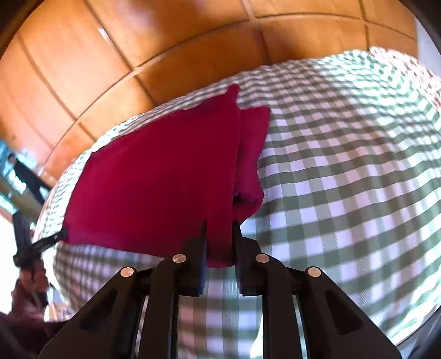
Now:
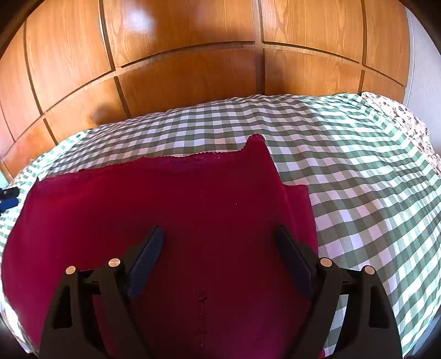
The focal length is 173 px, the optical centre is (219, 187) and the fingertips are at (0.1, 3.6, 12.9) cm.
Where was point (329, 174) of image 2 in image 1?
[315, 127]
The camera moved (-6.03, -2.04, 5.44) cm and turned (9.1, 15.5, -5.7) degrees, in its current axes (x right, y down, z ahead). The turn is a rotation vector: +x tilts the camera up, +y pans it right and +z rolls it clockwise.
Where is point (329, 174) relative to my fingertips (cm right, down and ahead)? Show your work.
Same point in image 1: (315, 127)
Lens distortion: noticeable, but triangulation still works here
With the camera's turn undone = (315, 127) rotated by (-9.1, -15.5, 5.7) degrees = (262, 167)
Parallax in x = 262 − 329 = -67 px
Pixels from centre = 262 − 219 = 43 px
Depth = (focal length × move right − pixels from centre × move ahead) / parallax = (173 × (-6.03) − 43 × 5.44) / (-67) = (-1043.19 − 233.92) / (-67) = -1277.11 / (-67) = 19.1 cm
Right of the camera ≈ 14.2 cm
Down from the camera ≈ -1.6 cm
From the fingertips = (right, down, depth) − fingertips = (14.2, -1.6, 19.1) − (0.1, 3.6, 12.9) = (14.1, -5.2, 6.2) cm
Would the fingertips close on that exact spot? no
